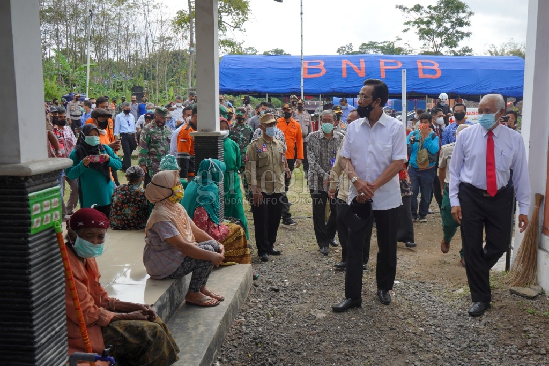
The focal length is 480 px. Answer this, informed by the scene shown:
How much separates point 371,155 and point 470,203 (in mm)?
1036

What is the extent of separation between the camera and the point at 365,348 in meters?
3.94

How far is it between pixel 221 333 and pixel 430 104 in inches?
872

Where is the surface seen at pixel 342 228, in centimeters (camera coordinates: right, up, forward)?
(77, -51, 539)

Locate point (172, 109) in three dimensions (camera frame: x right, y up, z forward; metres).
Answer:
(-3.46, 2.52, 16.23)

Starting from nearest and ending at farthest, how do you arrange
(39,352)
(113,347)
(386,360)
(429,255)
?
(39,352), (113,347), (386,360), (429,255)

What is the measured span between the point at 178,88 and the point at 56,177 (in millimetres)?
28716

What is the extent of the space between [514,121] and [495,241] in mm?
6257

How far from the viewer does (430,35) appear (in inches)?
1287

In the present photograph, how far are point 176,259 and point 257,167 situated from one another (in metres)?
2.58

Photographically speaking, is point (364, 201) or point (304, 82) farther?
point (304, 82)

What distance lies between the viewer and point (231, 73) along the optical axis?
1720 cm

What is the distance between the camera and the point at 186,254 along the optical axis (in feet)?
12.8

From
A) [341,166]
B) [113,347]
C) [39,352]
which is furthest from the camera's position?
[341,166]

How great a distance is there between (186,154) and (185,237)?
3.28 m

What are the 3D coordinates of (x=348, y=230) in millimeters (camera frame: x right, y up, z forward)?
(748, -484, 4840)

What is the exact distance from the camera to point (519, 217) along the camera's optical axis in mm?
4508

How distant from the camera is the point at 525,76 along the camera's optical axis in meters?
5.33

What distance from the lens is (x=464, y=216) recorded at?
455cm

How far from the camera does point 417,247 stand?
282 inches

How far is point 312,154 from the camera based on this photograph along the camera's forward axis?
262 inches

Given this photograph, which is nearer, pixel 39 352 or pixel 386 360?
pixel 39 352

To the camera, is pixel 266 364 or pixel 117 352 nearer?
pixel 117 352
